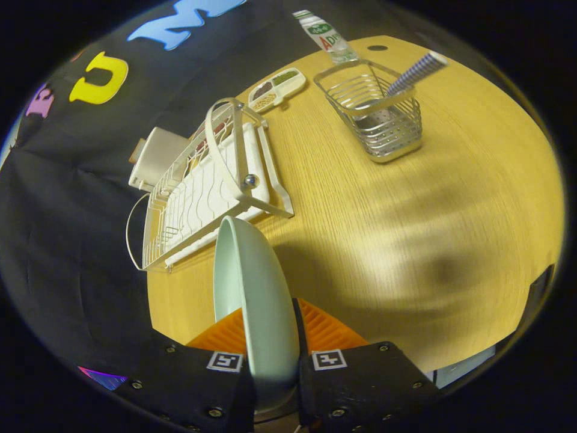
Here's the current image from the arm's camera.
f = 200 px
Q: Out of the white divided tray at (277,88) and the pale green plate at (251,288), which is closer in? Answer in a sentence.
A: Between the white divided tray at (277,88) and the pale green plate at (251,288), the one closer to the camera is the pale green plate.
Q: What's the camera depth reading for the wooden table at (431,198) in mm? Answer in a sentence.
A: The wooden table at (431,198) has a depth from the camera of 149 millimeters.
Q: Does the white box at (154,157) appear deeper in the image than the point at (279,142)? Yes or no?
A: Yes
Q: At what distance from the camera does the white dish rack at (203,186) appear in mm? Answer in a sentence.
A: The estimated depth of the white dish rack at (203,186) from the camera is 394 millimeters.
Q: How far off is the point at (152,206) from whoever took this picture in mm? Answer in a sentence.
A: The camera is separated from the point at (152,206) by 465 millimeters.
